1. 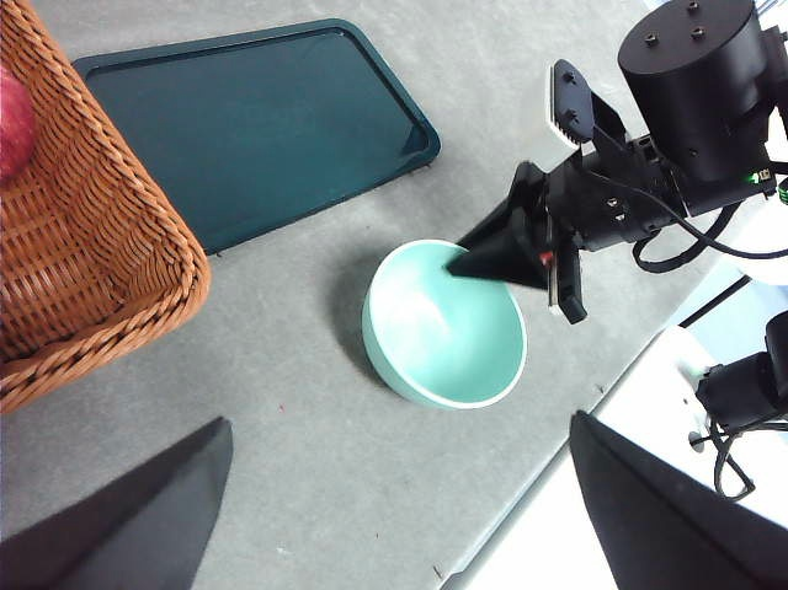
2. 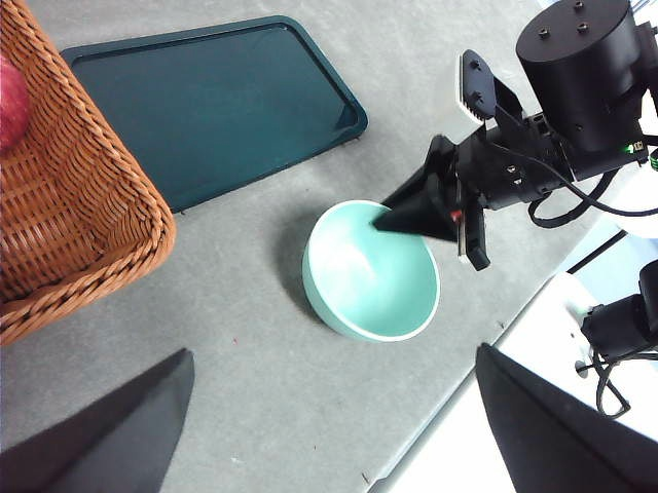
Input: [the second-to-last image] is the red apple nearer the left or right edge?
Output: left
